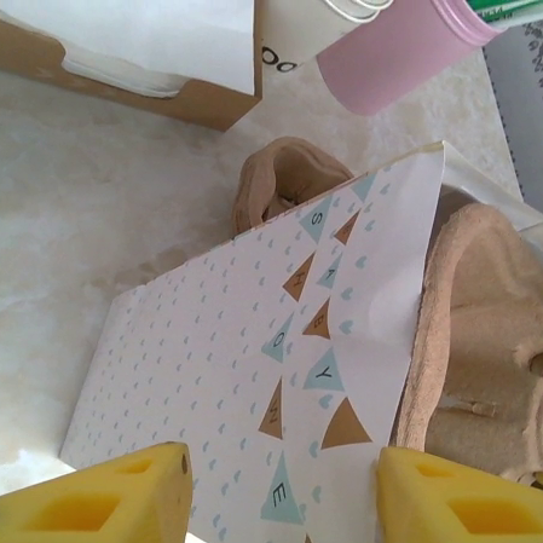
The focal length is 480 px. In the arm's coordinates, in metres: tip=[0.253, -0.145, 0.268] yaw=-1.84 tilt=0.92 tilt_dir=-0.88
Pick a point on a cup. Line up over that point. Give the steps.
Cup: at (416, 36)
Spot straight below the gripper: (36, 430)
Gap right in the picture ≈ 0.243 m
Gap up in the picture ≈ 0.337 m
Picture right, in the arm's axes = (cos(yaw), sin(yaw)) = (cos(-1.84), sin(-1.84)) = (-0.266, -0.964)
Picture up, in the arm's axes = (-sin(yaw), cos(yaw)) = (0.964, -0.266)
Move = gap right · picture right + gap up · picture up = 0.243 · (-0.266, -0.964) + 0.337 · (0.964, -0.266) = (0.260, -0.324) m
New position = tip + move = (0.253, -0.145) + (0.260, -0.324) = (0.513, -0.469) m
Distance to move = √(0.260² + (-0.324)²) = 0.415 m
Lined up before moving (within 0.02 m)? 0.415 ≥ 0.02, so no
